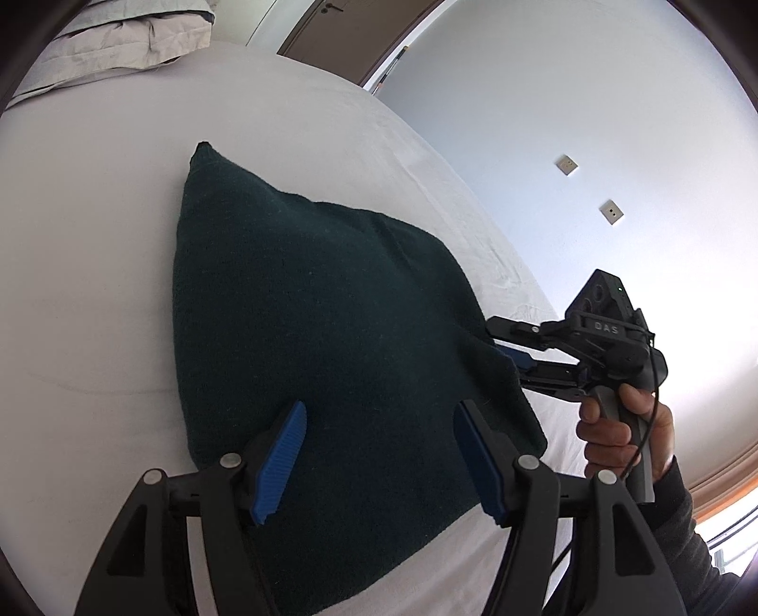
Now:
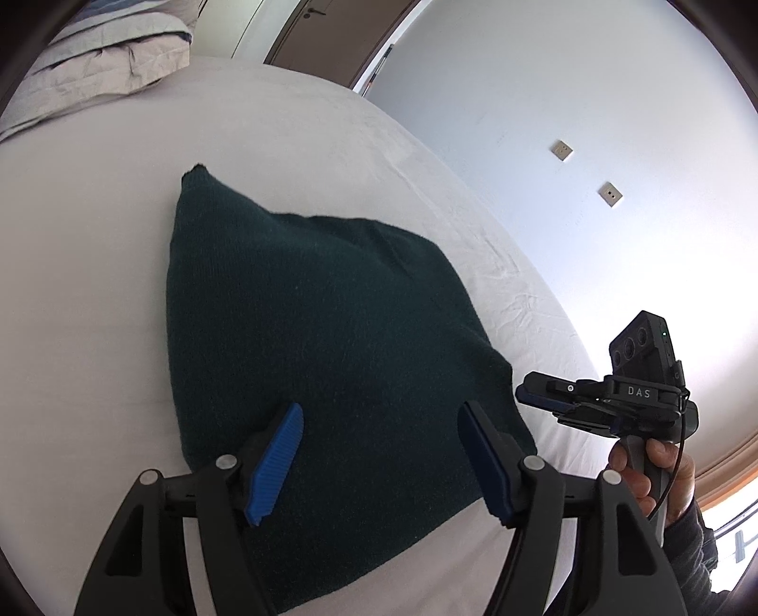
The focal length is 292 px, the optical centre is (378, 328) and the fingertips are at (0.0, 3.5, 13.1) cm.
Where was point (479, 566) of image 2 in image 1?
[480, 568]
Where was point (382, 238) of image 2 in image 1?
[387, 231]
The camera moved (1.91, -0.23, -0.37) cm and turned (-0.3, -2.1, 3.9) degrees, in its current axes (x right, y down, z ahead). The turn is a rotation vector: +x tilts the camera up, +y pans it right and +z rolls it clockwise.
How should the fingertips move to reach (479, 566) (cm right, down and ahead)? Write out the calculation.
Same point in image 1: (480, 568)
Lens distortion: too large to triangulate
Depth ≈ 15.0 cm
Right of the camera ≈ 7.3 cm
Down from the camera ≈ 17.2 cm
From the fingertips = (right, down, depth) - fingertips = (7.3, 17.2, 15.0) - (0.0, 3.5, 13.1) = (7.3, 13.7, 1.9) cm
Between the fingers? no
